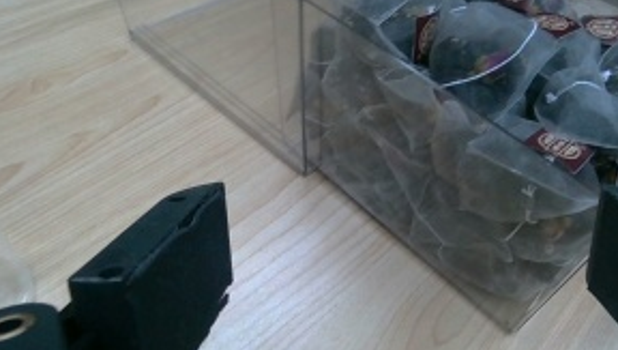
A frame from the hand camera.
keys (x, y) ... not visible
the box at pixel (x=359, y=54) depth estimate ... 8 in
